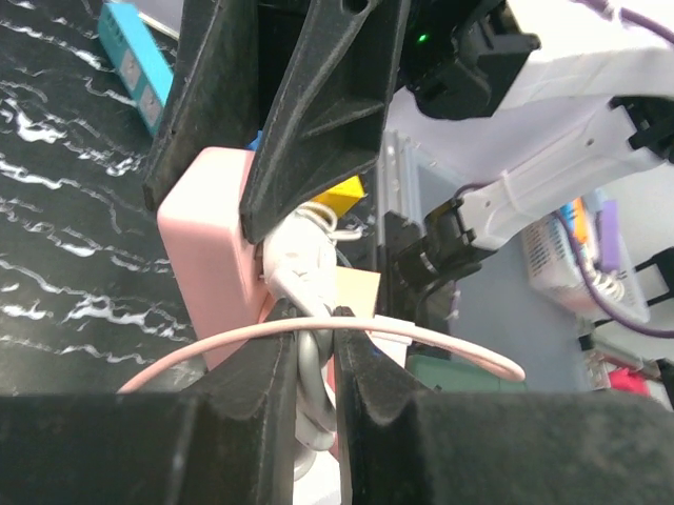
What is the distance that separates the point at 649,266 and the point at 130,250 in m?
2.190

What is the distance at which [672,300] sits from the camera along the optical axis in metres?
1.947

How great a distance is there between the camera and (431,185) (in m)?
0.830

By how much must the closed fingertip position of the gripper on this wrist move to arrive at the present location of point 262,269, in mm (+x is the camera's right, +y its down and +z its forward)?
(-19, -13, 5)

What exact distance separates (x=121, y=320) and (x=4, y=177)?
0.542 feet

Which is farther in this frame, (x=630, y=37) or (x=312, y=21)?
(x=630, y=37)

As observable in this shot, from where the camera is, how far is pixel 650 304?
1.944m

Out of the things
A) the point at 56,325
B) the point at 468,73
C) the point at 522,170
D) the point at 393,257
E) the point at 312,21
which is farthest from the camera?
the point at 393,257

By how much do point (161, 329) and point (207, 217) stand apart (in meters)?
0.329

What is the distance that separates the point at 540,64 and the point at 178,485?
31.3cm

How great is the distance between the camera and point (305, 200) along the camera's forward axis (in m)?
0.162

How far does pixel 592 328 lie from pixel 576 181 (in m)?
0.559

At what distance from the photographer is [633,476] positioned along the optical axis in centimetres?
3.1

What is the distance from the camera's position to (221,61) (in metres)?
0.159

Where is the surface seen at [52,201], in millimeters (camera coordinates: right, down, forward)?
(-264, -47, 412)

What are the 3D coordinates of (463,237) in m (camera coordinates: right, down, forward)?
(0.150, -0.018, 0.544)

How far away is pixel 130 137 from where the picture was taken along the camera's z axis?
19.44 inches

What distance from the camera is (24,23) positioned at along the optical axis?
0.476m

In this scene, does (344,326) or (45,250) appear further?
(45,250)

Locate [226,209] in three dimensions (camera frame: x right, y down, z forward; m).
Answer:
(-0.032, -0.012, 0.132)

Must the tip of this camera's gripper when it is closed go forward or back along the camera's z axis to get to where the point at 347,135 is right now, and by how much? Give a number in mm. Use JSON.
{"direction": "forward", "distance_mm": 33}

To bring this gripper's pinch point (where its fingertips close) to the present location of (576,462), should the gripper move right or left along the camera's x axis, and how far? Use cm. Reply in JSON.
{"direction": "right", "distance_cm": 2.3}

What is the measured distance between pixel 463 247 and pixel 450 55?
32.4cm

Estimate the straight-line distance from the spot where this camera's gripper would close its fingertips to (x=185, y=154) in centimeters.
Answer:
6.8

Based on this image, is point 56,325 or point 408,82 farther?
point 56,325

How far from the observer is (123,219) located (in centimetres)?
44.7

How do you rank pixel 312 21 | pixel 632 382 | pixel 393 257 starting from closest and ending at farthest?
1. pixel 312 21
2. pixel 393 257
3. pixel 632 382
